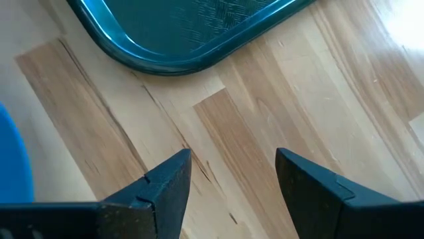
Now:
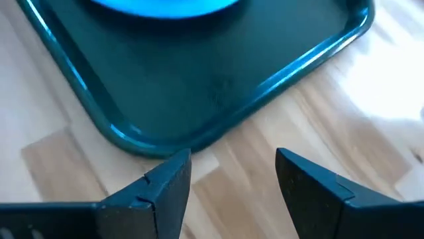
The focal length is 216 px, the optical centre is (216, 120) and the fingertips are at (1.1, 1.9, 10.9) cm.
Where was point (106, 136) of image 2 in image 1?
[104, 50]
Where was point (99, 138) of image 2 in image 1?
[95, 49]
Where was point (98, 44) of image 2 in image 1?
out of view
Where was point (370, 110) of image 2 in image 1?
[401, 39]
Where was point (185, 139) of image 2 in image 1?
[187, 56]
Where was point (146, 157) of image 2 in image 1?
[147, 73]
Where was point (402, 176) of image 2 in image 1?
[419, 114]
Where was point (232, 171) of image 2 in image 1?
[236, 94]
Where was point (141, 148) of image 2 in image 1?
[141, 64]
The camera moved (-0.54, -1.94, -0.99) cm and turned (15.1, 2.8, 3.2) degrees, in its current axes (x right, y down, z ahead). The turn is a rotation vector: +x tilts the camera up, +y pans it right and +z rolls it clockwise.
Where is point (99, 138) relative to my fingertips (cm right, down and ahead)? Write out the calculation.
In image 1: (95, 49)
Lens distortion: small
Corrected for the turn = (95, 49) rotated by (-15.1, -2.8, -3.2) degrees = (85, 114)
Disparity in y = 114 - 138 = -24 px
Pixels from centre = 114 - 120 = -6 px
Depth = (focal length * move down - pixels from centre * move ahead) / disparity = (216 * (-1.94) - (-6) * (-0.99)) / (-24) = (-419.04 - 5.94) / (-24) = -424.98 / (-24) = 17.7 cm
Right of the camera = (x - centre x) * depth / focal length = (99 - 216) * 17.7 / 216 = -9.6 cm
Down from the camera = (y - centre y) * depth / focal length = (138 - 120) * 17.7 / 216 = 1.5 cm
Offset = (right, down, depth) - fingertips = (-9.6, 1.5, 17.7) - (1.1, 1.9, 10.9) = (-10.7, -0.4, 6.8) cm
Would closing now pinch that exact spot? no
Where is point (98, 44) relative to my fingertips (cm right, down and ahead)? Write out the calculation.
In image 1: out of view, so can't triangulate
Estimated depth: about 21.3 cm
Right of the camera: about -11.8 cm
Down from the camera: about -7.6 cm
Offset = (right, down, depth) - fingertips = (-11.8, -7.6, 21.3) - (1.1, 1.9, 10.9) = (-12.9, -9.5, 10.4) cm
Would closing now pinch that exact spot? no
